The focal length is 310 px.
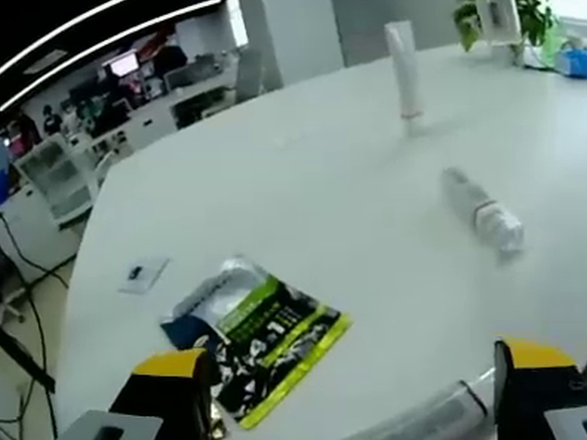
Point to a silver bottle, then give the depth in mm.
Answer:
(409, 439), 122 mm

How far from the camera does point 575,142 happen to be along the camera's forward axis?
1.039 ft

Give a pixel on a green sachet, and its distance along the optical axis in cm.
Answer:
(261, 331), 24.5 cm

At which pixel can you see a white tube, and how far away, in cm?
(402, 71), 41.0 cm

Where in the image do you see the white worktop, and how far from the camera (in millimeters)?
(317,190), 407 millimeters

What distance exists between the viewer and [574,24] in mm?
1139

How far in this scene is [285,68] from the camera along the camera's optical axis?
2714 mm

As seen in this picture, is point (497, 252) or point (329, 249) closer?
point (497, 252)

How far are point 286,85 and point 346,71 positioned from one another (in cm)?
181.3

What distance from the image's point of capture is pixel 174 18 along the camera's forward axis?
408.8cm

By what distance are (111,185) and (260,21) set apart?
250.6cm

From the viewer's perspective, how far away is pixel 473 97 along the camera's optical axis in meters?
0.565

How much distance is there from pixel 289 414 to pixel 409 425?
0.277ft

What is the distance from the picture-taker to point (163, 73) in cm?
374.4

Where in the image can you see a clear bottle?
(483, 212)

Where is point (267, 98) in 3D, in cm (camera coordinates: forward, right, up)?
(104.1, -10.2, 42.0)

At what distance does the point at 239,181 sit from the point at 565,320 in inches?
18.38

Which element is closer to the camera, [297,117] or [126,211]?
[126,211]

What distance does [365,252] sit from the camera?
0.286m

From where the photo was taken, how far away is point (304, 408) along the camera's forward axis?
182mm

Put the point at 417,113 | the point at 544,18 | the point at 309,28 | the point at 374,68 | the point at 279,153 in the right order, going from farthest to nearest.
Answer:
the point at 309,28, the point at 374,68, the point at 544,18, the point at 279,153, the point at 417,113

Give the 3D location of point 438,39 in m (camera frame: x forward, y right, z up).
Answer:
(2.324, 1.269, 1.682)
